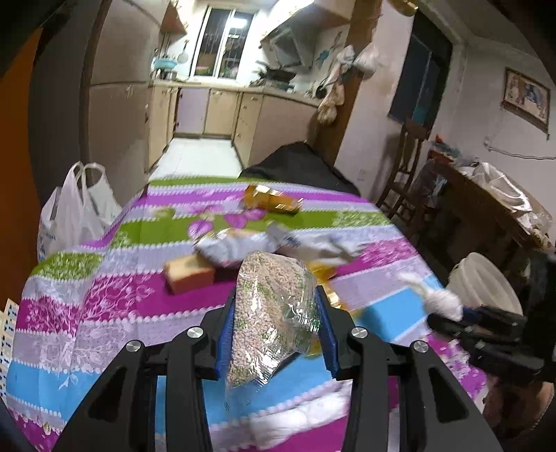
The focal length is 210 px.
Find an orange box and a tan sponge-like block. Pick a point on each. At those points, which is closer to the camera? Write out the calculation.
Orange box: at (272, 201), depth ~ 38.4 cm
Tan sponge-like block: at (189, 274), depth ~ 21.2 cm
Depths: 21.2 < 38.4
Closer to the camera: tan sponge-like block
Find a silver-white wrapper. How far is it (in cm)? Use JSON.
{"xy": [237, 243], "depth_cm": 22.5}
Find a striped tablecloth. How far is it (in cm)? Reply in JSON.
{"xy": [104, 288], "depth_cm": 18.4}
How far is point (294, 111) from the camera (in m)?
1.441
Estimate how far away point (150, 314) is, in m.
0.186
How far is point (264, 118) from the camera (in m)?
1.423
